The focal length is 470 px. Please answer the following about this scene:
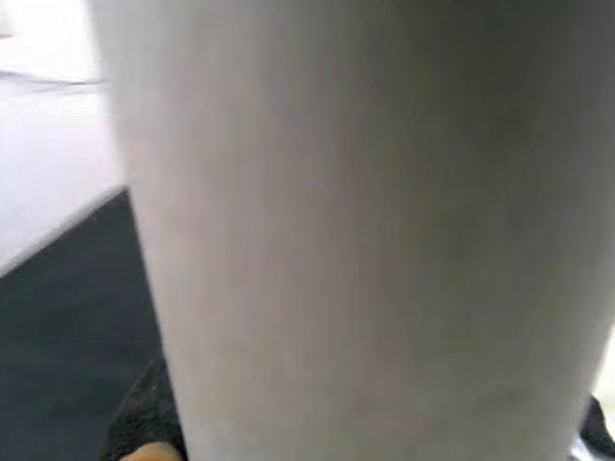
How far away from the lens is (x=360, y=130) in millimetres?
41

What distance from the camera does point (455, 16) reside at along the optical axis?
1.51 inches

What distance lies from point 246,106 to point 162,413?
0.155 feet

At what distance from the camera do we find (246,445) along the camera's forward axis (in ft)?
0.19

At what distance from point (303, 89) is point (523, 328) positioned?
0.106 feet

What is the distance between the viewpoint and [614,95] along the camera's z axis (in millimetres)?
42

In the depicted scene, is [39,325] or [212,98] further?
[39,325]

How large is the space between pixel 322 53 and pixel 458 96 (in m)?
0.01

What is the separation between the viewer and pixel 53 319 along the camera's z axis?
10.53 inches

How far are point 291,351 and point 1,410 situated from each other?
0.23 metres

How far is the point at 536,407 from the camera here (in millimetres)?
56

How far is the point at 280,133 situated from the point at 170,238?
19 millimetres

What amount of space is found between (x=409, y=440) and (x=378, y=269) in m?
0.02

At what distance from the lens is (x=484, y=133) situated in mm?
41

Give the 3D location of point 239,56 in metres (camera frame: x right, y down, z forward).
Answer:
(-0.006, -0.015, 0.041)

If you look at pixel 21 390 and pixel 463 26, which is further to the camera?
pixel 21 390

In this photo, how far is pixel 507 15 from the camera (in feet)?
0.13

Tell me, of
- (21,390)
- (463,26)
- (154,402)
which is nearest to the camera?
(463,26)

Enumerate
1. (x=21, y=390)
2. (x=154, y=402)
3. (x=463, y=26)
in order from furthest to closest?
(x=21, y=390)
(x=154, y=402)
(x=463, y=26)

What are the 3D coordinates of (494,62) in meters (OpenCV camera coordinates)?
(0.015, -0.014, 0.040)

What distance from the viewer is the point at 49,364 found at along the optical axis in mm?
237

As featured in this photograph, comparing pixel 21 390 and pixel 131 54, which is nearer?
pixel 131 54

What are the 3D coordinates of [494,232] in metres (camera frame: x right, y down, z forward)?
(0.017, 0.000, 0.044)
